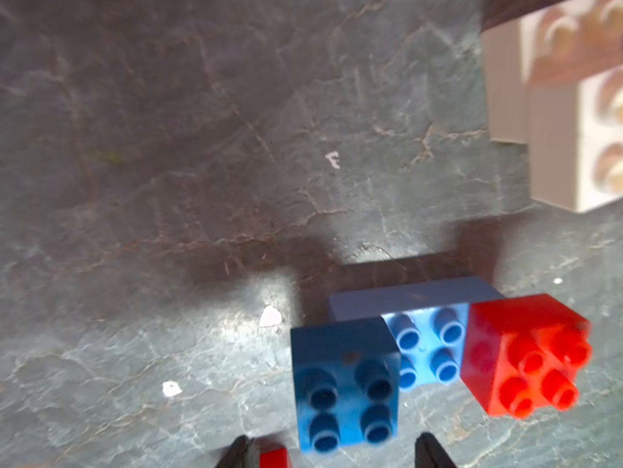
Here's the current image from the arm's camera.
How wide does the hand have to open to take the square blue brick near x=346, y=385? (Unit: metres)
To grasp the square blue brick near x=346, y=385, the gripper must open about 0.030 metres.

Is the longer blue brick near x=426, y=349 nearer the camera than the square blue brick near x=346, y=385, or is it the reverse?
Of the longer blue brick near x=426, y=349 and the square blue brick near x=346, y=385, the camera is closer to the square blue brick.

How far back from the lens is the red brick near x=522, y=354? (Unit: metres)
Looking through the camera, the red brick near x=522, y=354 is about 0.100 metres away.

